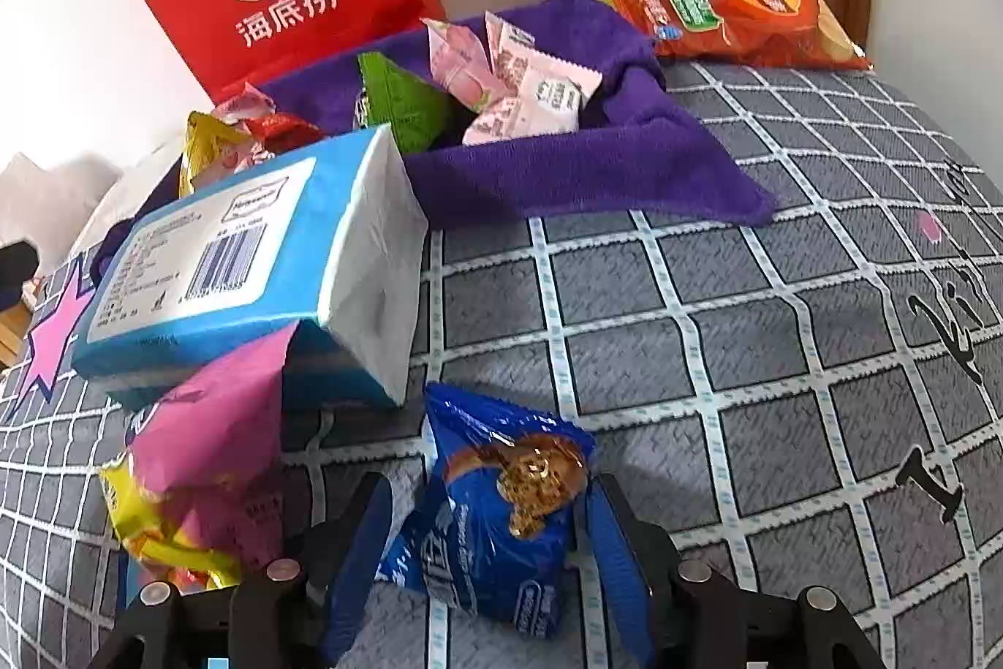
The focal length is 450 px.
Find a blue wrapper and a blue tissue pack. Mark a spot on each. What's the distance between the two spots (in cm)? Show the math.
Blue wrapper: at (469, 549), depth ≈ 10.6 cm
Blue tissue pack: at (315, 235), depth ≈ 11.6 cm
Gap in the image plane ≈ 9.3 cm
Depth gap = 11.6 − 10.6 = 1.0 cm
Distance = √(gap in the image plane² + depth gap²) = √(9.3² + 1.0²) = 9.4 cm
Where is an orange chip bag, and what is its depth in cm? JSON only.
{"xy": [697, 21], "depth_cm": 20.6}
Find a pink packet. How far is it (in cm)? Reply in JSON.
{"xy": [461, 71], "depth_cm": 17.5}
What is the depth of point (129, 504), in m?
0.082
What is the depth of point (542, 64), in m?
0.193
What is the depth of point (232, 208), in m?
0.138
